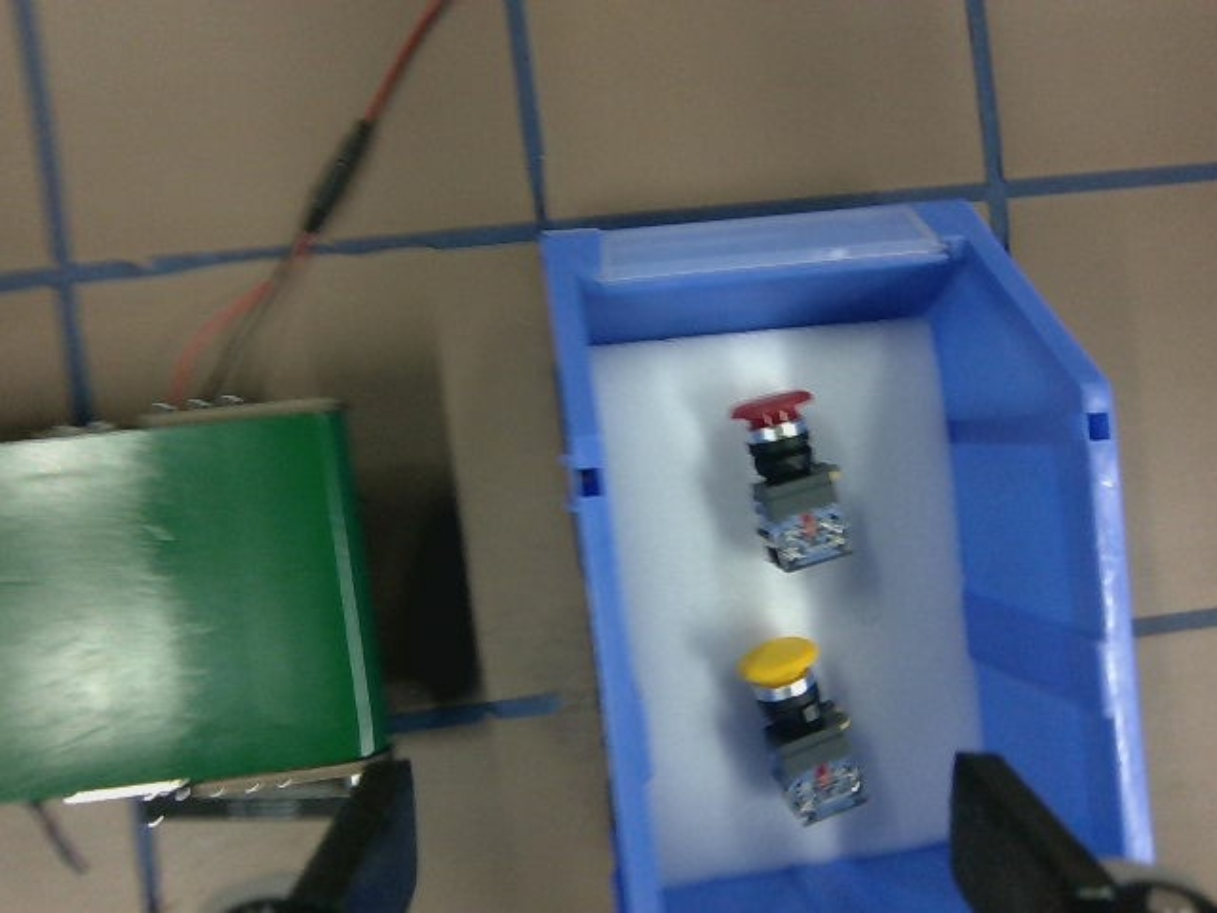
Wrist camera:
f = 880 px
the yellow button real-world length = 3.5 centimeters
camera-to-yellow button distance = 39.9 centimeters
